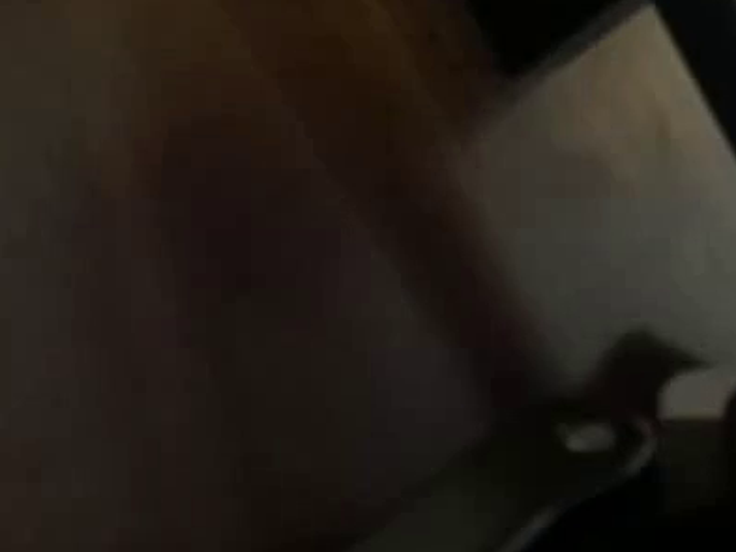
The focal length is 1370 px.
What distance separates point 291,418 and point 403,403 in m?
0.014

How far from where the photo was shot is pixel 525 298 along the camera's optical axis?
0.159 metres

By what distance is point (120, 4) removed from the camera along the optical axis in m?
0.139

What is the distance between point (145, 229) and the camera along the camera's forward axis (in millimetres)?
131

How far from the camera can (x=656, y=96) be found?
0.635 feet

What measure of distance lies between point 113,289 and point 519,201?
2.23 inches

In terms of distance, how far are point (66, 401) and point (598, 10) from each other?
76 millimetres

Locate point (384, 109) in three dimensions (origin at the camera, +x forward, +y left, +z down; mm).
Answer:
(157, -2, -19)

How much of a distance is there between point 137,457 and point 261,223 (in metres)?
0.028

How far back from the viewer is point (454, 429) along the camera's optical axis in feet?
0.475

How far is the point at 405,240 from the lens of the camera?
151mm

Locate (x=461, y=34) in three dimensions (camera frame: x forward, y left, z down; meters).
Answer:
(0.170, -0.012, -0.030)

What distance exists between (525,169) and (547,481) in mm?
63

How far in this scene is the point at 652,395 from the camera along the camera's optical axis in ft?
0.540

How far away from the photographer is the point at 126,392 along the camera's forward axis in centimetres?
12.3

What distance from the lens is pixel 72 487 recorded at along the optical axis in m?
0.117

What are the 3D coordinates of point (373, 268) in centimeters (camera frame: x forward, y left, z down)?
(14.7, -0.1, -0.1)
